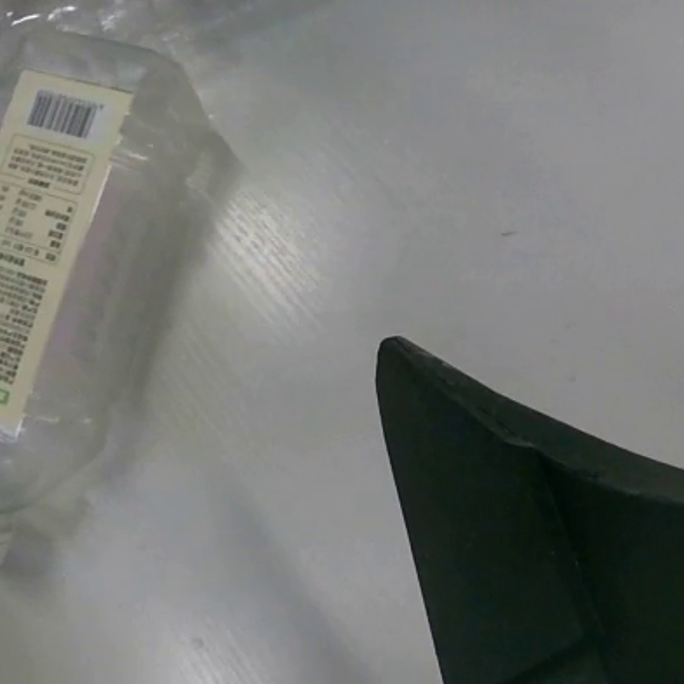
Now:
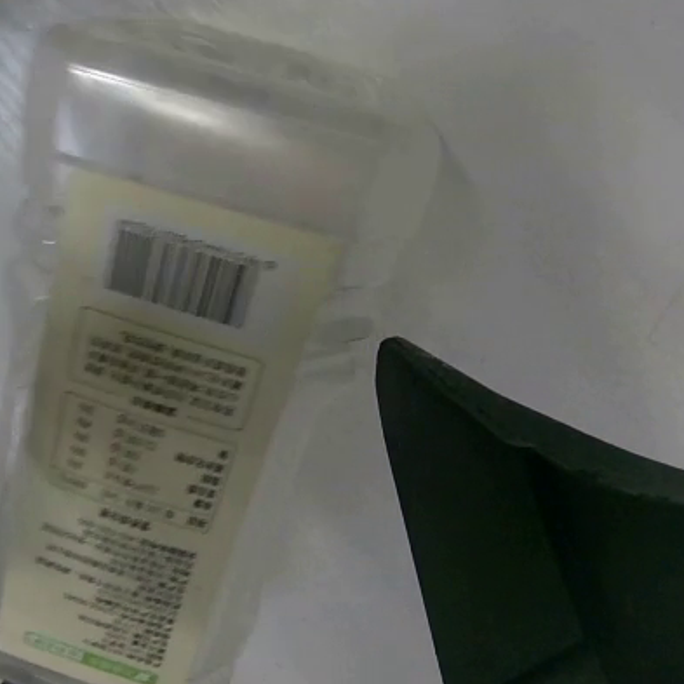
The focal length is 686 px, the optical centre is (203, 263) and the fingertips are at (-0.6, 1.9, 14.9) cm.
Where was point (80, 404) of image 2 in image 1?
[2, 186]
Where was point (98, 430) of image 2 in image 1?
[8, 201]
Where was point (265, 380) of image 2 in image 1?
[94, 164]
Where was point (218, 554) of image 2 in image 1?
[59, 280]
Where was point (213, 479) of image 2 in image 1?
[62, 226]
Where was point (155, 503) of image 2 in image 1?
[30, 245]
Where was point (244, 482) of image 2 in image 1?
[79, 227]
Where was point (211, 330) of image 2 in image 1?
[72, 140]
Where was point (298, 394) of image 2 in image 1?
[110, 175]
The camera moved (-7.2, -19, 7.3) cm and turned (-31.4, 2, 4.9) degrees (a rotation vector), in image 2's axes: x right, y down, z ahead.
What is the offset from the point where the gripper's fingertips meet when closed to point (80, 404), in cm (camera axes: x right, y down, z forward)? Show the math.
Match in image 1: (2, 186)
Lens distortion: small
With the camera's turn undone = (2, 186) rotated by (31.4, -2, -4.9) degrees = (-105, -246)
Disparity in y = -246 − 404 = -650 px
Pixels from centre = -246 − 263 = -509 px
Depth = (focal length × move down − pixels from centre × move ahead) ÷ disparity = (686 × (-19) − (-509) × 7.3) ÷ (-650) = (-13034 − (-3715.7)) ÷ (-650) = -9318.3 ÷ (-650) = 14.3 cm
Right of the camera = (x − centre x) × depth ÷ focal length = (80 − 203) × 14.3 ÷ 686 = -2.6 cm
Down from the camera = (y − centre y) × depth ÷ focal length = (404 − 263) × 14.3 ÷ 686 = 2.9 cm
From the fingertips = (right, down, depth) − fingertips = (-2.6, 2.9, 14.3) − (-0.6, 1.9, 14.9) = (-2.0, 1.0, -0.6) cm
Between the fingers? yes
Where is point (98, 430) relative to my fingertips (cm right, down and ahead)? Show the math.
Match in image 1: (8, 201)
Lens distortion: small
With the camera's turn undone = (8, 201) rotated by (31.4, -2, -4.9) degrees = (-92, -224)
Disparity in y = -224 − 430 = -654 px
Pixels from centre = -224 − 263 = -487 px
Depth = (focal length × move down − pixels from centre × move ahead) ÷ disparity = (686 × (-19) − (-487) × 7.3) ÷ (-654) = (-13034 − (-3555.1)) ÷ (-654) = -9478.9 ÷ (-654) = 14.5 cm
Right of the camera = (x − centre x) × depth ÷ focal length = (98 − 203) × 14.5 ÷ 686 = -2.2 cm
Down from the camera = (y − centre y) × depth ÷ focal length = (430 − 263) × 14.5 ÷ 686 = 3.5 cm
From the fingertips = (right, down, depth) − fingertips = (-2.2, 3.5, 14.5) − (-0.6, 1.9, 14.9) = (-1.6, 1.6, -0.4) cm
Between the fingers? yes
